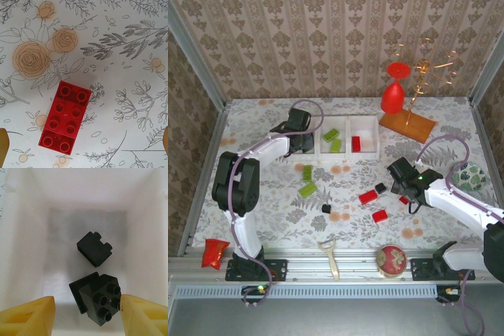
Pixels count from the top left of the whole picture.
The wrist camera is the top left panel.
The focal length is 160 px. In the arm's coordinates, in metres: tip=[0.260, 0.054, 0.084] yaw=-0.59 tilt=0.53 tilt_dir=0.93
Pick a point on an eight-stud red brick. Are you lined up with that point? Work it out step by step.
Eight-stud red brick: at (65, 118)
Going straight down, the gripper lands at: (84, 119)
Gap right in the image ~ -0.018 m
Gap up in the image ~ 0.001 m
Image right, in the arm's axes = (cos(yaw), sin(yaw)) = (cos(-0.59), sin(-0.59)) = (0.831, -0.556)
Image up, in the arm's axes = (-sin(yaw), cos(yaw)) = (0.556, 0.831)
Move = gap right * image right + gap up * image up = -0.018 * (0.831, -0.556) + 0.001 * (0.556, 0.831) = (-0.014, 0.011) m
Target = tip + move = (0.260, 0.054) + (-0.014, 0.011) = (0.246, 0.065) m
Distance to move = sqrt((-0.014)**2 + 0.011**2) = 0.018 m
Lined up (within 0.02 m)? 0.018 < 0.02, so yes
